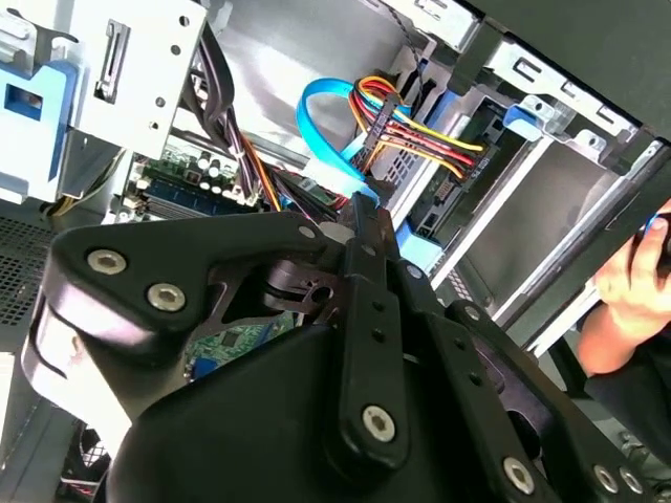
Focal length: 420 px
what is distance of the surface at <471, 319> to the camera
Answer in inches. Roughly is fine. 5 in.
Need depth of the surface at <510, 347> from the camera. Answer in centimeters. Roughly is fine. 11 cm.
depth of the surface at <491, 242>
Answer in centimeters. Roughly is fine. 29 cm.
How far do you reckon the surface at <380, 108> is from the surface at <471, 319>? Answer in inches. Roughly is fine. 4 in.
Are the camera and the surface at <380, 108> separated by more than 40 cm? No.
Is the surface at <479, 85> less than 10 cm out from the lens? No.
